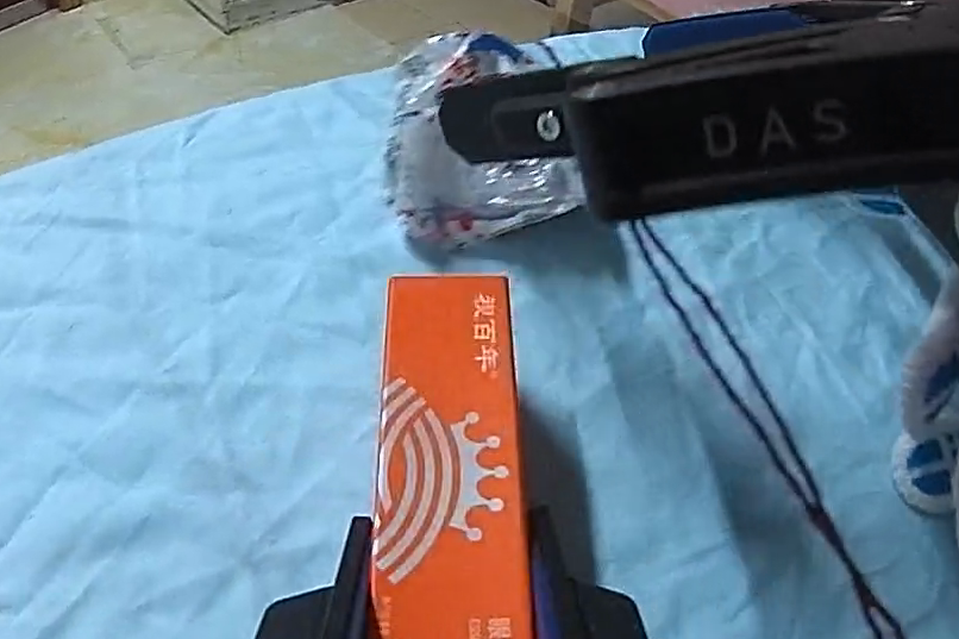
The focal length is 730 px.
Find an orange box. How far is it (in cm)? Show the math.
Pixel: (451, 487)
Edge pixels: (371, 518), (527, 518)
Apparent size = 527 - 371 = 156 px
True size ≈ 2.4 cm
Distance = focal length * true size / apparent size = 730 * 2.4 / 156 = 11.2 cm
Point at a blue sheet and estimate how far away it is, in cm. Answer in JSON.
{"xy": [88, 427], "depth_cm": 15.3}
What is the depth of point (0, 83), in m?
1.632
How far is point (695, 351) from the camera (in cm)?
17.8
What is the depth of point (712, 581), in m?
0.139
